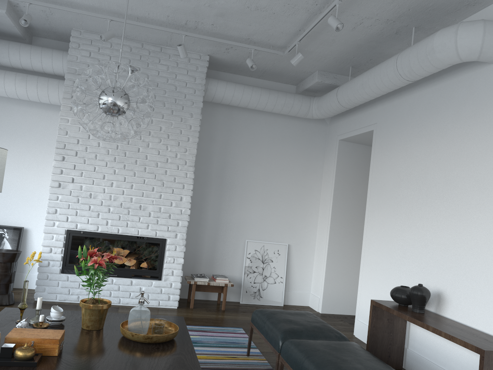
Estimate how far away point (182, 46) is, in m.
4.65
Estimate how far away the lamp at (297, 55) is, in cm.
456.3
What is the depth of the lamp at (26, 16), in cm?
432.9
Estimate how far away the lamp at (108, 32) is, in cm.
451.6
